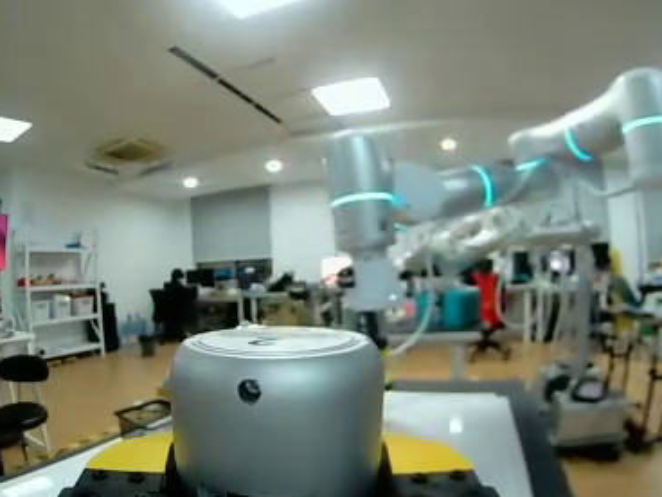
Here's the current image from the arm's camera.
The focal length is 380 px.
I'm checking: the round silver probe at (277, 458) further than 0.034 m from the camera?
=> Yes
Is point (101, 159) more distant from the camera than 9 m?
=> No
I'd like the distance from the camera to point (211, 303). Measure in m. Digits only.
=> 5.6
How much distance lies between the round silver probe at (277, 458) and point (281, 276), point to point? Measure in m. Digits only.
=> 5.4
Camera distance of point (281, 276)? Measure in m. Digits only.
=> 5.4
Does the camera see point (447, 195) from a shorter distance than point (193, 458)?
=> No
